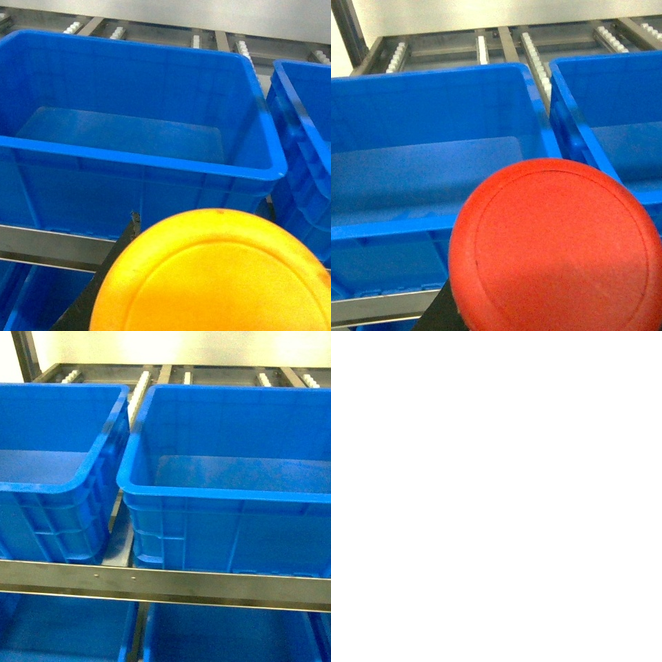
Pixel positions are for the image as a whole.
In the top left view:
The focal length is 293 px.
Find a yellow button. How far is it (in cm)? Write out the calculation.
Location: (224, 274)
Edges: (109, 269), (326, 269)
Apparent span = 326 − 109 = 217 px
Real span ≈ 6.2 cm
Distance = focal length × real span ÷ apparent span = 293 × 6.2 ÷ 217 = 8.4 cm
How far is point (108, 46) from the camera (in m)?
0.523
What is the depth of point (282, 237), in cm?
8.5
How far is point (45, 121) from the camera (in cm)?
58.5
